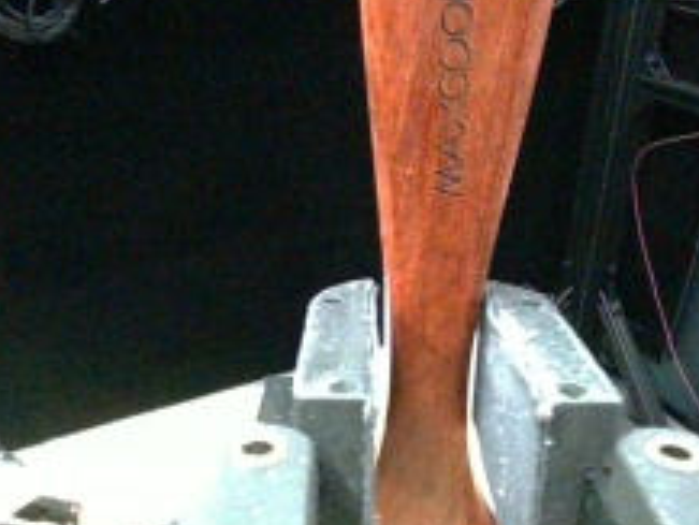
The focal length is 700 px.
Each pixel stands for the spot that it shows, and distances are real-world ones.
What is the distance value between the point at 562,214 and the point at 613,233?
0.103 metres

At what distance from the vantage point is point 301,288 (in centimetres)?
120.6

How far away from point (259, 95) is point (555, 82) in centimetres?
52.9

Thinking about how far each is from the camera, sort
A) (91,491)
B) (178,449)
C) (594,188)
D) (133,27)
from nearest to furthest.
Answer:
(91,491), (178,449), (133,27), (594,188)

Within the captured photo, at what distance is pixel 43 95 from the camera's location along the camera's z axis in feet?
3.017

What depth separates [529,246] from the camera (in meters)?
1.349

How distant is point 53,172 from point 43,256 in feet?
0.409

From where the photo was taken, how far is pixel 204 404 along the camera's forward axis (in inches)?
24.06

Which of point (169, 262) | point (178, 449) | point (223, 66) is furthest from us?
point (169, 262)

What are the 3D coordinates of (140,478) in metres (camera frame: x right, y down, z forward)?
(-0.162, 0.167, 0.534)

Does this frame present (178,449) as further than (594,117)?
No

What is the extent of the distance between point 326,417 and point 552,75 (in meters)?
1.246

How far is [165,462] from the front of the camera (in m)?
0.550

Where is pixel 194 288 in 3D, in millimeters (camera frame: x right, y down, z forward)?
(-247, 42, 1121)

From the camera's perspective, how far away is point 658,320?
1.356 meters

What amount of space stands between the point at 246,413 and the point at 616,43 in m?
0.920

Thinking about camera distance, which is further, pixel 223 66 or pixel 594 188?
pixel 594 188

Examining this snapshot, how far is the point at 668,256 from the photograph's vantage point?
130.8cm

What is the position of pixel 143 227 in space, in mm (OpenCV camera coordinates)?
(-306, -52, 1045)

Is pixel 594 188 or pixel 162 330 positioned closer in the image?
pixel 162 330

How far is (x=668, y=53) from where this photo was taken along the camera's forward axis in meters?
1.244

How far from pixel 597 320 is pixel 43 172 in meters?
1.026

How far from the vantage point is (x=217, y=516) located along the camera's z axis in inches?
2.34
